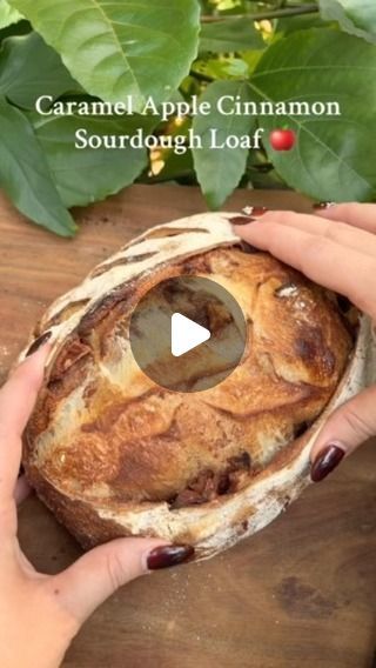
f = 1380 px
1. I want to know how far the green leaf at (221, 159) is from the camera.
approx. 33.0 inches
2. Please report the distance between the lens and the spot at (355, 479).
approx. 33.3 inches
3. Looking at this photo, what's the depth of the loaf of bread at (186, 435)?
approx. 29.1 inches
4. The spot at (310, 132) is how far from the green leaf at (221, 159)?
approx. 2.2 inches
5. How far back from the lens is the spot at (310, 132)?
approx. 32.9 inches
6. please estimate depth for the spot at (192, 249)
approx. 30.2 inches
